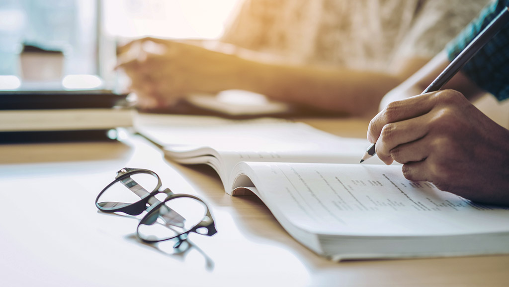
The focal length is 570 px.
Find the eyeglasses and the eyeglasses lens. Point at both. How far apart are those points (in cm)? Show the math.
Eyeglasses: at (158, 211), depth ≈ 46.0 cm
Eyeglasses lens: at (165, 220), depth ≈ 46.3 cm
Gap in the image plane ≈ 0.9 cm
Depth gap = 46.3 - 46.0 = 0.3 cm
Distance = √(gap in the image plane² + depth gap²) = √(0.9² + 0.3²) = 0.9 cm
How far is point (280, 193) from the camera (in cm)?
47.9
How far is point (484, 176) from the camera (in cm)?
50.3
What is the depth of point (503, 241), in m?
0.441
